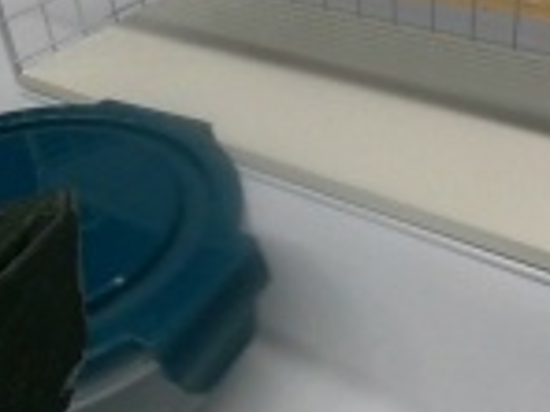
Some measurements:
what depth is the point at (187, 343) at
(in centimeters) The depth of the point at (187, 343) is 21.4 cm.
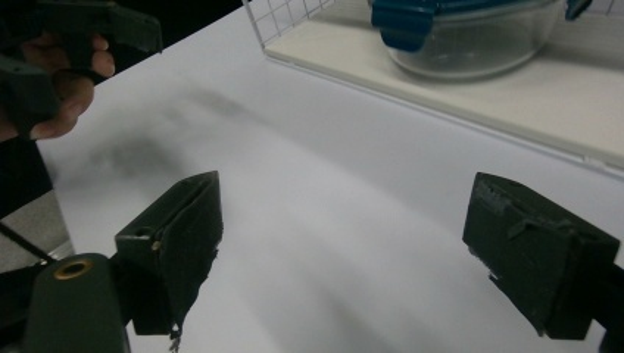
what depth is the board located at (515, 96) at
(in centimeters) The depth of the board located at (515, 96) is 22.7 cm.
